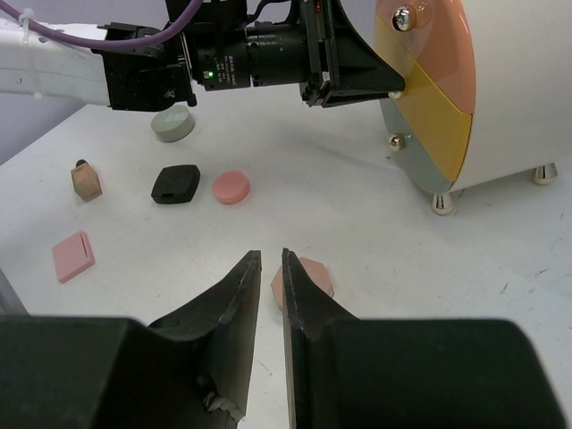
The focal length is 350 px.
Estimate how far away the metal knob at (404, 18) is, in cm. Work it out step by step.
Real size ≈ 2.0 cm
Edge pixels: (393, 18), (416, 18)
Size in pixels = 416 - 393 = 23 px
Distance = focal length · real size / size in pixels = 350 · 2.0 / 23 = 30.4 cm
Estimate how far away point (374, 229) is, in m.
0.44
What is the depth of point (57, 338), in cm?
3.2
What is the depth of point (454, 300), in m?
0.36
